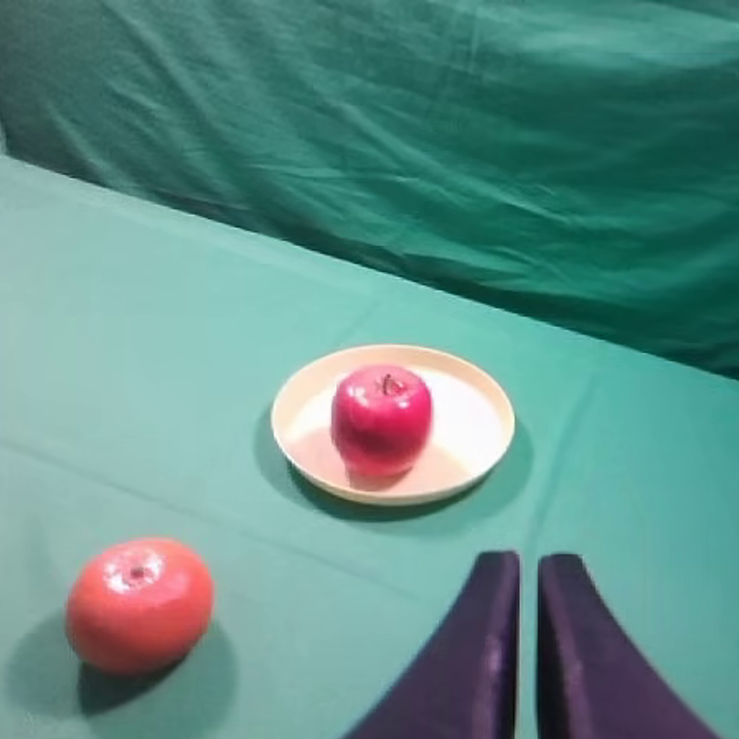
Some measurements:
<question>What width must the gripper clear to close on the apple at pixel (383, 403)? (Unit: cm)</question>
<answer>5.8 centimeters</answer>
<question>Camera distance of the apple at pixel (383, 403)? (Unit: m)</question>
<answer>0.576 meters</answer>
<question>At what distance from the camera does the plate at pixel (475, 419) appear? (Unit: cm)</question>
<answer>66.2 centimeters</answer>
